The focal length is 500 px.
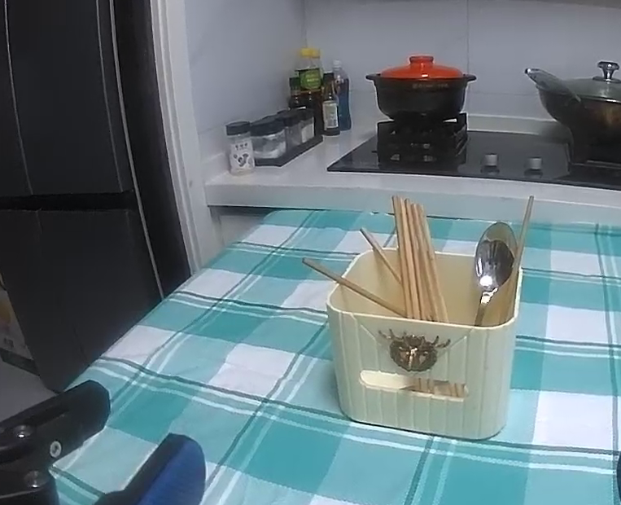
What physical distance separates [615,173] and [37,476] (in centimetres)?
105.8

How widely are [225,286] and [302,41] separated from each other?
93.8cm

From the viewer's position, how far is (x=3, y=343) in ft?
6.348

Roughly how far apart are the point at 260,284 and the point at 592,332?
0.460m

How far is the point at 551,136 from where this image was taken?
1.193 m

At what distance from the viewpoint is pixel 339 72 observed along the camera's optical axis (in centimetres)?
137.3

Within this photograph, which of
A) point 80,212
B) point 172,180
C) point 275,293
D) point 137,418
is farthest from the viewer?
point 80,212

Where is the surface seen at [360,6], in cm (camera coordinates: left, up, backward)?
(-11.6, 71.5, -132.5)

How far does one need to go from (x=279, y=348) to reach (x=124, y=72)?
70.4cm

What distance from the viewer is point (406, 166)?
1004mm

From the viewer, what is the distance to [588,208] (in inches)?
29.53

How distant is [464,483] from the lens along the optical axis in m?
0.368

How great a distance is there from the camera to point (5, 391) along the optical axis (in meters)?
1.796

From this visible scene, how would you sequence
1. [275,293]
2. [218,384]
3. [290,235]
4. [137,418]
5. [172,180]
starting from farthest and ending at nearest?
[172,180] → [290,235] → [275,293] → [218,384] → [137,418]

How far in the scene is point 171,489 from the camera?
101 mm

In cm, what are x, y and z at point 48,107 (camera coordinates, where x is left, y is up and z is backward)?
(68.4, 37.2, -111.9)

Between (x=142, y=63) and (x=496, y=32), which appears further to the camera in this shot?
(x=496, y=32)

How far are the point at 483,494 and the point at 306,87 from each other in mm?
1174

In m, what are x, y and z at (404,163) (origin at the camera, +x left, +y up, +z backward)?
(-0.190, 0.187, -1.018)

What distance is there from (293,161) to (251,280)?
1.524 ft

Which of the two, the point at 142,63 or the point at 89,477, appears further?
the point at 142,63

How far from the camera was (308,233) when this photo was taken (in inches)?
34.93

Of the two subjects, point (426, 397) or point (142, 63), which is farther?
point (142, 63)
